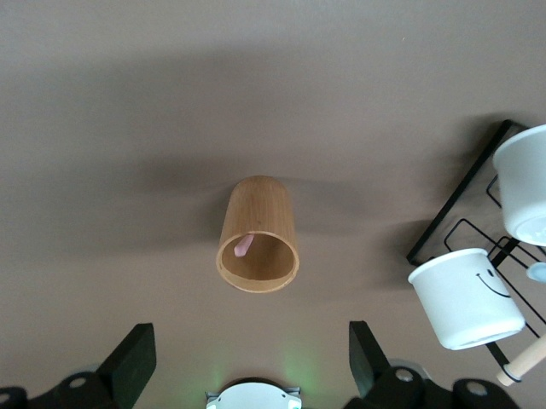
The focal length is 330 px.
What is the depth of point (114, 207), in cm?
43.8
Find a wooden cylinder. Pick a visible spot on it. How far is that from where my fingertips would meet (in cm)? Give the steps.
Where the fingertips would meet: pixel (253, 325), depth ≈ 16.4 cm
Wooden cylinder: pixel (258, 212), depth ≈ 34.4 cm
Ahead = object depth − fingertip depth = 34.4 − 16.4 = 18.0 cm
Right of the fingertips ≈ -0.6 cm
Down from the fingertips ≈ -5.3 cm
Distance = √(ahead² + right² + down²) = √(18.0² + (-0.6)² + (-5.3)²) = 18.8 cm
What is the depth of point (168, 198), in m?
0.434
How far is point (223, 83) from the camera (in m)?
0.363
